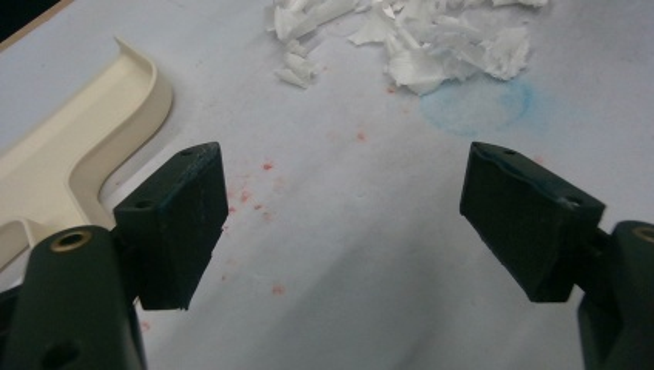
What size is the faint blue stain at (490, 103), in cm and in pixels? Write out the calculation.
Real size ≈ 4.8 cm
Opposite edges: (423, 113), (540, 97)
Size in the image = √((540 − 423)² + (113 − 97)²) = 118 px
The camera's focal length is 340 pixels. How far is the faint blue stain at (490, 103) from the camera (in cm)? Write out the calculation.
Depth = focal length × real size ÷ size in the image = 340 × 4.8 ÷ 118 = 13.8 cm
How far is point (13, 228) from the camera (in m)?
0.16
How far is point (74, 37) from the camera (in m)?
0.29
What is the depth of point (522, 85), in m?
0.14
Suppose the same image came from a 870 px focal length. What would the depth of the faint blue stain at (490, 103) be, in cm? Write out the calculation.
Depth = focal length × real size ÷ size in the image = 870 × 4.8 ÷ 118 = 35.4 cm
